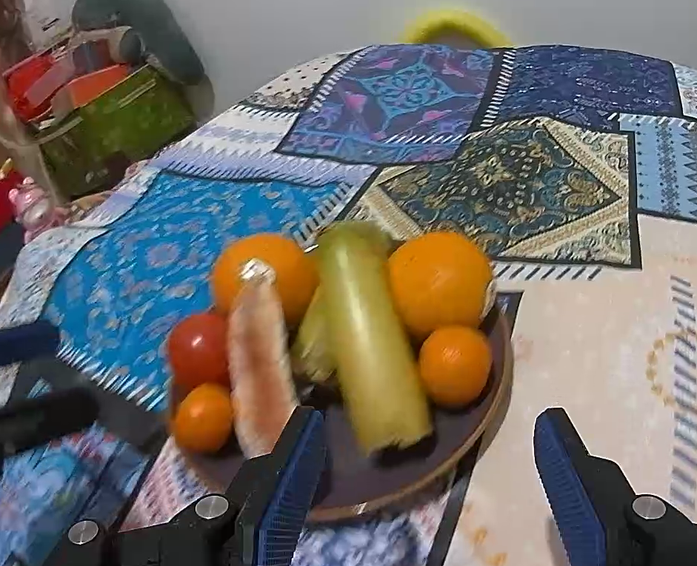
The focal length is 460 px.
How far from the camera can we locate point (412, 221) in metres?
0.34

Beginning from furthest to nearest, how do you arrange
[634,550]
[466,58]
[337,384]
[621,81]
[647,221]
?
[466,58]
[621,81]
[647,221]
[337,384]
[634,550]

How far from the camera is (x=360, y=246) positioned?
21.9cm

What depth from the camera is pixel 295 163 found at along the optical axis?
0.46 metres

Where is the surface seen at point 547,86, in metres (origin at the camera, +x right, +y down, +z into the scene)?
(0.204, -0.215, 0.426)

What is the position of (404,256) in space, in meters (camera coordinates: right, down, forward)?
(0.029, -0.014, 0.234)

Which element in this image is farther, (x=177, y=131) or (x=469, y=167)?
(x=177, y=131)

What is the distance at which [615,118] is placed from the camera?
1.187 feet

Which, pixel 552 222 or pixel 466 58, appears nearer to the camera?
pixel 552 222

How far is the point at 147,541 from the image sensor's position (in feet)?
0.23

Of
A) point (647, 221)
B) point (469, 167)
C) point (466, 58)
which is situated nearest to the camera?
point (647, 221)

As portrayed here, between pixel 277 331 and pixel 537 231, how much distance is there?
0.20 metres

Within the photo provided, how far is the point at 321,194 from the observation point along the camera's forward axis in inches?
15.91

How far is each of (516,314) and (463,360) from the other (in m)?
0.08

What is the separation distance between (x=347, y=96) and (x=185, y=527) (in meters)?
0.50

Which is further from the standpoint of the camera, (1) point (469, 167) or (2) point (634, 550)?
(1) point (469, 167)

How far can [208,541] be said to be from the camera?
6.8 cm

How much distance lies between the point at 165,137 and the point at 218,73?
11.48 inches

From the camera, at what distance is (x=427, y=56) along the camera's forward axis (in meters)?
0.54

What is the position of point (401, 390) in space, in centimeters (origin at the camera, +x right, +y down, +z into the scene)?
(2.2, 4.4, 18.6)

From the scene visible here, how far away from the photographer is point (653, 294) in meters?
0.23

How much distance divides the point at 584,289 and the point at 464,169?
0.16m

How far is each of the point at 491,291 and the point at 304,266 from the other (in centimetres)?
10.6
